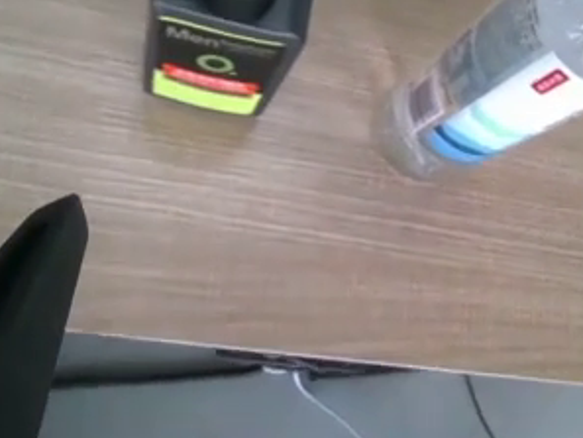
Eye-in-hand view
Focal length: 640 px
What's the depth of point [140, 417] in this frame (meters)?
0.959

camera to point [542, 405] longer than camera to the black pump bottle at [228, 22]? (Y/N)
Y.

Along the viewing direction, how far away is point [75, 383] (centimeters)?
94.3

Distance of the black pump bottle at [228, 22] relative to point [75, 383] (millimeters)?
821

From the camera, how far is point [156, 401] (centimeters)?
96.7

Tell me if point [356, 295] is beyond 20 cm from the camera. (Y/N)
Y.

